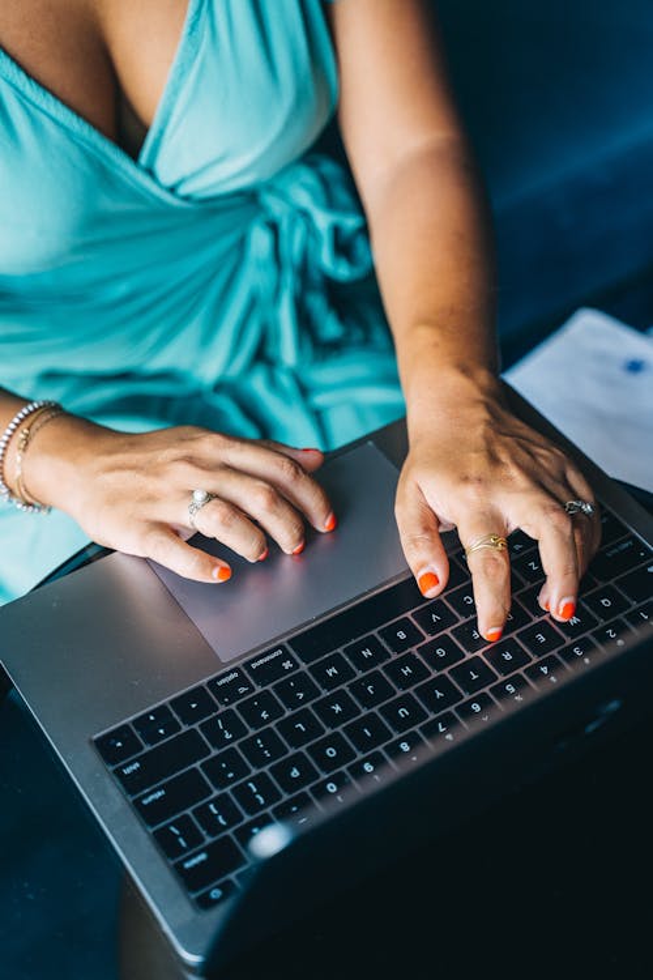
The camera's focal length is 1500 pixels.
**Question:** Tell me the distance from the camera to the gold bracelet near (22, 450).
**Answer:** Around 819 mm.

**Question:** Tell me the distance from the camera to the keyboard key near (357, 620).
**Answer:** Around 704 mm.

